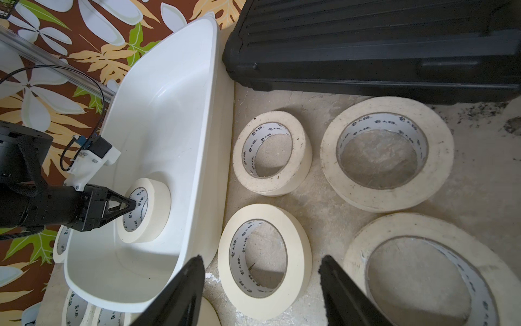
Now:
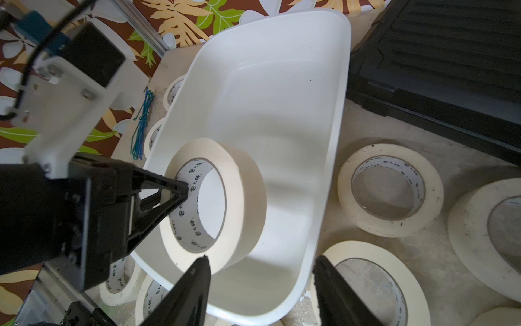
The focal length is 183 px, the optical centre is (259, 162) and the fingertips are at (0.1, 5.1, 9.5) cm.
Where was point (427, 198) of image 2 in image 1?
[294, 147]
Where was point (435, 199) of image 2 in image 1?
[299, 146]
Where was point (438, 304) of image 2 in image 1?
[326, 239]
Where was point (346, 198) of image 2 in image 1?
[238, 171]
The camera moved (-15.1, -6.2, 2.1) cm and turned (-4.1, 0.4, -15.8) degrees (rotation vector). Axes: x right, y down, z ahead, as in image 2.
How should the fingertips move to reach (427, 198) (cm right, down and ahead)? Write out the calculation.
Same point in image 1: (294, 147)
Lens distortion: small
Corrected for the turn = (294, 147) rotated by (4.1, -0.4, 15.8) degrees = (297, 144)
Disparity in x = 297 - 427 = -130 px
Pixels from centre = 297 - 259 = 38 px
Depth = (focal length * move right - pixels from centre * move ahead) / disparity = (183 * (-15.1) - 38 * 2.1) / (-130) = (-2763.3 - 79.8) / (-130) = -2843.1 / (-130) = 21.9 cm
Right of the camera ~ 20.2 cm
Down from the camera ~ 4.0 cm
From the fingertips = (right, down, depth) - fingertips = (20.2, 4.0, 21.9) - (0.1, 5.1, 9.5) = (20.1, -1.1, 12.4) cm
Is that point where the fingertips would close? no
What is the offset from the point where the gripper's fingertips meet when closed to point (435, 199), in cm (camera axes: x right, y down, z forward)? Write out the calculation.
Same point in image 1: (299, 146)
Lens distortion: small
Corrected for the turn = (299, 146) rotated by (4.1, -0.4, 15.8) degrees = (303, 144)
Disparity in x = 303 - 435 = -132 px
Pixels from centre = 303 - 259 = 44 px
Depth = (focal length * move right - pixels from centre * move ahead) / disparity = (183 * (-15.1) - 44 * 2.1) / (-132) = (-2763.3 - 92.4) / (-132) = -2855.7 / (-132) = 21.6 cm
Right of the camera ~ 20.9 cm
Down from the camera ~ 4.1 cm
From the fingertips = (right, down, depth) - fingertips = (20.9, 4.1, 21.6) - (0.1, 5.1, 9.5) = (20.8, -1.0, 12.1) cm
Is that point where the fingertips would close? no
